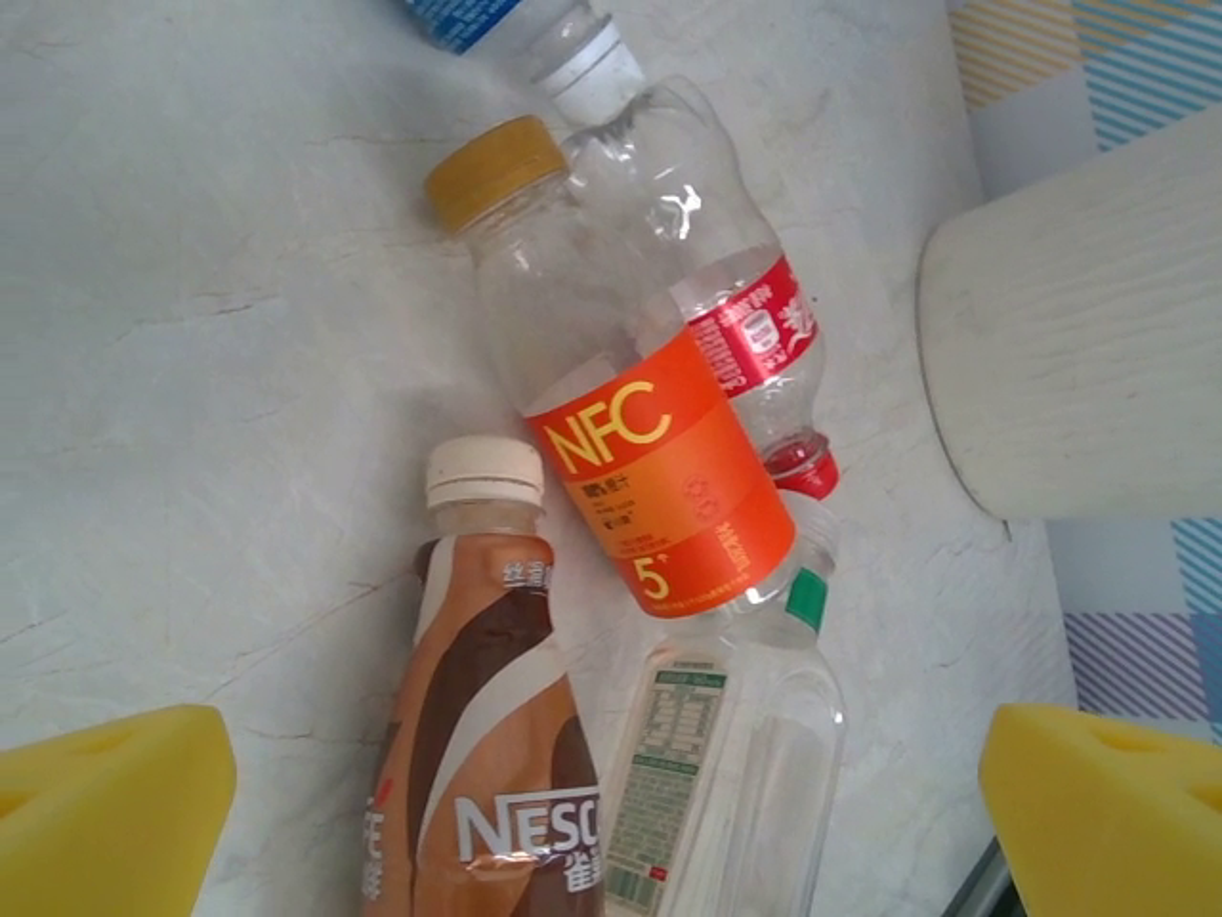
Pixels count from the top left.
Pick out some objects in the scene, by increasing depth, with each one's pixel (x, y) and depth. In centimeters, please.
brown Nescafe bottle: [484, 799], 15.9 cm
orange label bottle: [657, 459], 20.9 cm
clear bottle red label: [762, 329], 24.5 cm
clear bottle green cap: [806, 600], 25.8 cm
white cylindrical container: [1070, 325], 40.4 cm

